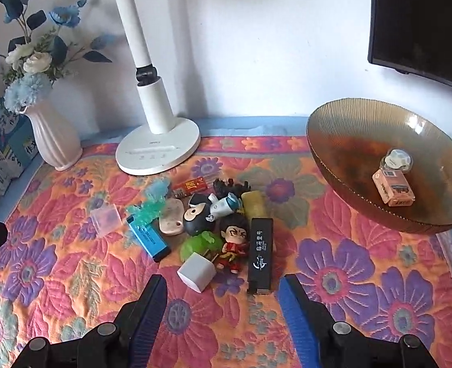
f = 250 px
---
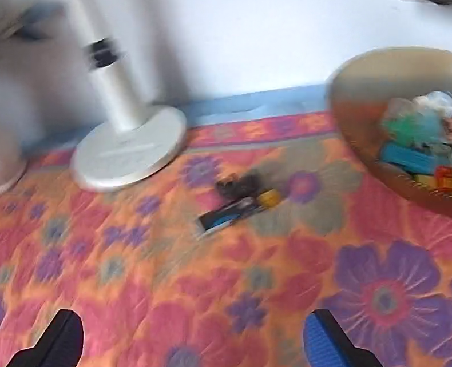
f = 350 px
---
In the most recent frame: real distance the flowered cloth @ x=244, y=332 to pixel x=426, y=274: 156 millimetres
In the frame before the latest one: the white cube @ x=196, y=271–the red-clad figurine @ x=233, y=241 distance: 52 millimetres
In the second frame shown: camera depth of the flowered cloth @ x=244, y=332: 248 millimetres
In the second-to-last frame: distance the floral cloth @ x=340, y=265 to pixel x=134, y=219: 246 millimetres
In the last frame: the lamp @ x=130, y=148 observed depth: 433 millimetres
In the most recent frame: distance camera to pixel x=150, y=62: 494 millimetres
